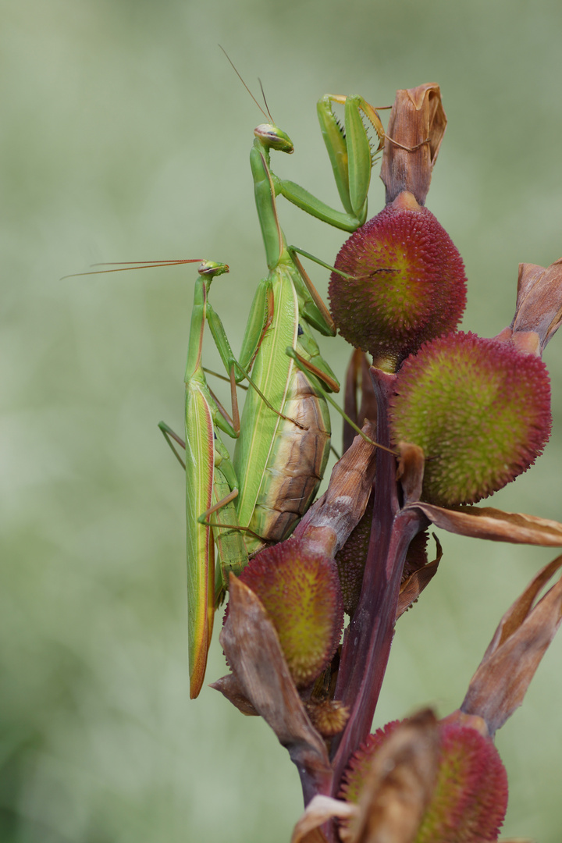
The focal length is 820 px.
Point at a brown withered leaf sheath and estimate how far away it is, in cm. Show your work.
Position in the image: (272, 685)
Opposite edges: (230, 576), (321, 791)
Span in pixels = sqrt((321 - 230)^2 + (791 - 576)^2) = 233 px
Real span ≈ 2.8 cm
Depth = focal length * real span / span in pixels = 820 * 2.8 / 233 = 9.9 cm
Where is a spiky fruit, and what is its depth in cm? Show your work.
Position in the image: (396, 282)
Opposite edges: (377, 365), (415, 200)
Span in pixels = sqrt((415 - 377)^2 + (365 - 200)^2) = 169 px
Real span ≈ 2.3 cm
Depth = focal length * real span / span in pixels = 820 * 2.3 / 169 = 11.2 cm
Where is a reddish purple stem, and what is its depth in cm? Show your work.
Position in the image: (375, 595)
Opposite edges: (335, 794), (395, 376)
Span in pixels = sqrt((395 - 335)^2 + (794 - 376)^2) = 422 px
Real span ≈ 5.5 cm
Depth = focal length * real span / span in pixels = 820 * 5.5 / 422 = 10.7 cm
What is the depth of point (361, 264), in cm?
11.0
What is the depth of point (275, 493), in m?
0.155
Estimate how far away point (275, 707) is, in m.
0.097
